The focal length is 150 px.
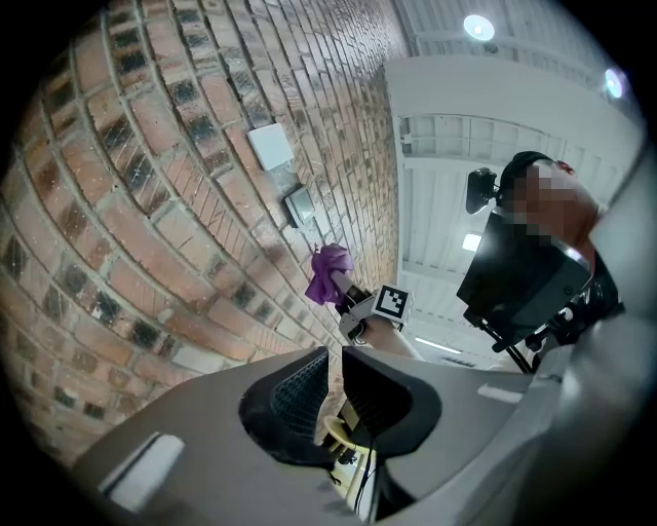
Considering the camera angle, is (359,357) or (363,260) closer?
(359,357)

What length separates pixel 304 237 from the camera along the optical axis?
1.440ft

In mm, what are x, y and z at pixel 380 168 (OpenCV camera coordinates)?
(282, -530, 773)

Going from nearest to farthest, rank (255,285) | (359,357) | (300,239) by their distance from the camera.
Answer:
(359,357) < (255,285) < (300,239)

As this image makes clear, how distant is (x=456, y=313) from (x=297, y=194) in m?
3.178

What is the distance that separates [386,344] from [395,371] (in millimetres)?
247

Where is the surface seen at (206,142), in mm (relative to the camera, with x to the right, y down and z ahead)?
(-211, -207, 182)

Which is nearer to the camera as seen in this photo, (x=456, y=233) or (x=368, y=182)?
(x=368, y=182)

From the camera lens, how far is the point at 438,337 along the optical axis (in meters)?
3.027

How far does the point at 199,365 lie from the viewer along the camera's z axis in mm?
242

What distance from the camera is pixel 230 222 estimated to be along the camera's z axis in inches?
10.33

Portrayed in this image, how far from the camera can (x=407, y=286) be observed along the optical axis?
8.153ft

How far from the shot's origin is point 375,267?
1.045 metres

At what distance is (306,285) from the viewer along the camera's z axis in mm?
490

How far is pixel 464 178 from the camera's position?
1.053m

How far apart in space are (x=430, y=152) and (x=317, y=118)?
4.477 feet

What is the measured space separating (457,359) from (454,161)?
4194 mm

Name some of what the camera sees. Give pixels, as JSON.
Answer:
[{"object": "round white ceiling lamps", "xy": [478, 27]}]
